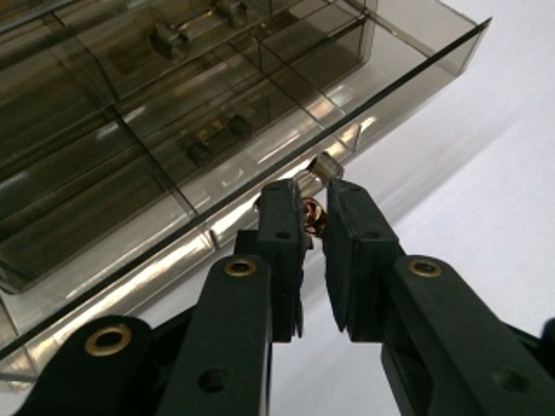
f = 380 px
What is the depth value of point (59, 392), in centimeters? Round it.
about 5 cm
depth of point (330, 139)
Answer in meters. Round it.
about 0.14 m
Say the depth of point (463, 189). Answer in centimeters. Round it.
about 20 cm
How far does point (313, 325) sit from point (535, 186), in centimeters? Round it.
about 14 cm
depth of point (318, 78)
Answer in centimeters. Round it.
about 23 cm
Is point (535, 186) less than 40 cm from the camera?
yes
